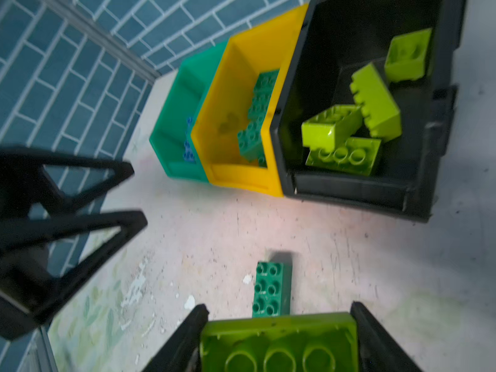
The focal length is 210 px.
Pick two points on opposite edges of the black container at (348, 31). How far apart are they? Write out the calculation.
Real span ~ 12.5 cm
Edge pixels: (285, 82), (453, 112)
Span in the image = sqrt((453 - 285)**2 + (112 - 82)**2) = 171 px
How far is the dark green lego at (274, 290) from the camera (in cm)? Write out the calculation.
Real span ~ 3.6 cm
Edge pixels: (254, 289), (290, 291)
Span in the image = sqrt((290 - 254)**2 + (291 - 289)**2) = 36 px
Depth = focal length * real span / span in the image = 210 * 3.6 / 36 = 21.0 cm
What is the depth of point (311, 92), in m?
0.212
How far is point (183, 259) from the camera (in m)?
0.319
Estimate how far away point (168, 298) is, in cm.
30.9
